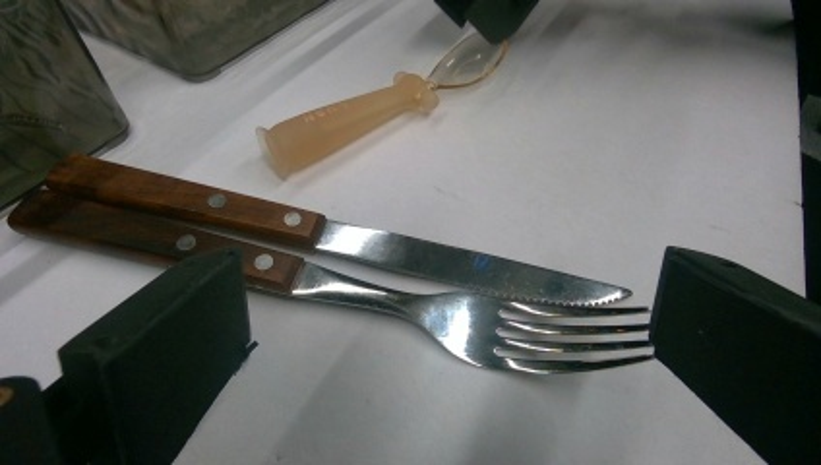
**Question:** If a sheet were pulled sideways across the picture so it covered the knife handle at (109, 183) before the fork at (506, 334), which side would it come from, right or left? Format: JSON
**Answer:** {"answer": "left"}

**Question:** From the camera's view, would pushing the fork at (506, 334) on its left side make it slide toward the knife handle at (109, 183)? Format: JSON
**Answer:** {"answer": "no"}

